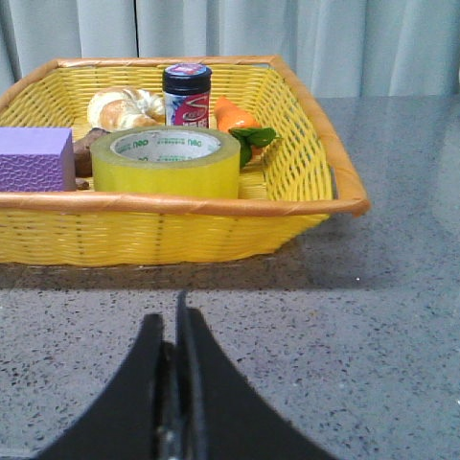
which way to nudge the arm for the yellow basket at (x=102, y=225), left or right To center on the yellow basket at (x=102, y=225), the arm must translate left.
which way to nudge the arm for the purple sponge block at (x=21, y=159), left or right To center on the purple sponge block at (x=21, y=159), the arm must translate left.
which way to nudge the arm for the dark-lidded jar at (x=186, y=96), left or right To center on the dark-lidded jar at (x=186, y=96), the arm must translate right.
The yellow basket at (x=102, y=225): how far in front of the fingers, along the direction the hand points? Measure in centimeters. The fingertips would come level with the yellow basket at (x=102, y=225) after a forward move of 14.9 cm.
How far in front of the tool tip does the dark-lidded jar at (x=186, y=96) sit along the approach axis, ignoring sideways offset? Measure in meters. Moving straight along its axis, the tool tip reaches the level of the dark-lidded jar at (x=186, y=96) after 0.368 m.
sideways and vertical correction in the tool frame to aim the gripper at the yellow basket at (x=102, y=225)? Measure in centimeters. In gripper coordinates, pointing the fingers straight at the yellow basket at (x=102, y=225) calls for a shift of 3.9 cm left and 2.6 cm down.
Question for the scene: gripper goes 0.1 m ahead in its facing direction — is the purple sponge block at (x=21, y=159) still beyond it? yes
